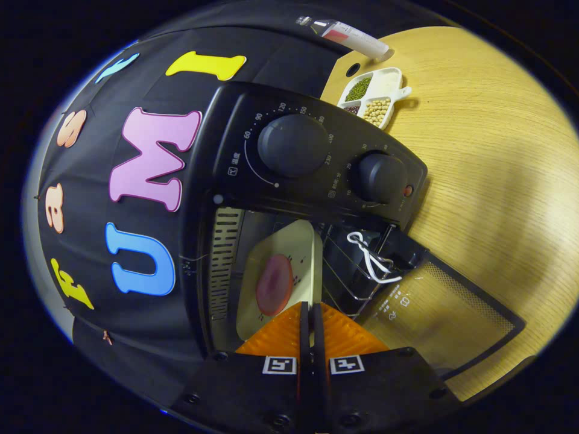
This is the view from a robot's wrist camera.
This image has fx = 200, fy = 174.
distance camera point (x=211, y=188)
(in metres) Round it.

0.10 metres

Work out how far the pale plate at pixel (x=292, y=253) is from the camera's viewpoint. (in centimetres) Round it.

19 centimetres

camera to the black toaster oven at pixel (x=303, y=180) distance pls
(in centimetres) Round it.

11 centimetres

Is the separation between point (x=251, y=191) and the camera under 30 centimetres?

yes

